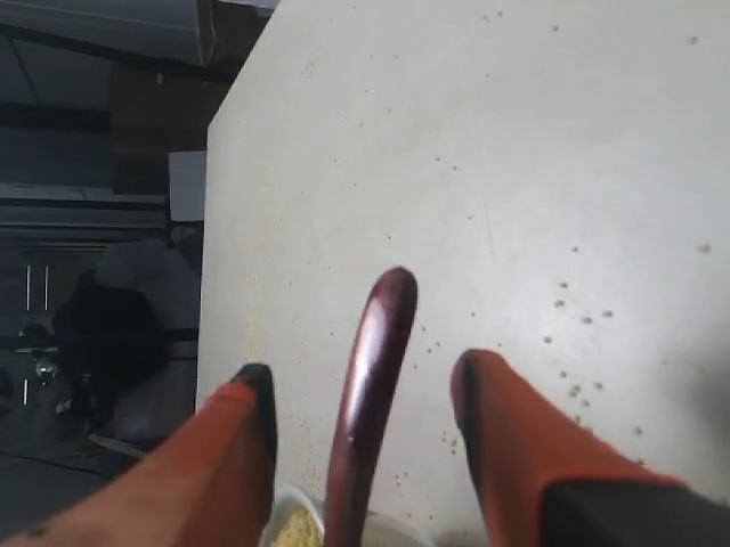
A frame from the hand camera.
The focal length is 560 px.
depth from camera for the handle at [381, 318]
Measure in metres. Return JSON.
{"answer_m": 0.116}
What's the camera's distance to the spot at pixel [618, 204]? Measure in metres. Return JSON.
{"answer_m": 0.136}
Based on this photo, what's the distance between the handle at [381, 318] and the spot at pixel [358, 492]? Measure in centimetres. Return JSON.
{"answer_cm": 4.0}
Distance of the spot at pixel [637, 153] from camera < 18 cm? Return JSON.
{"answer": true}
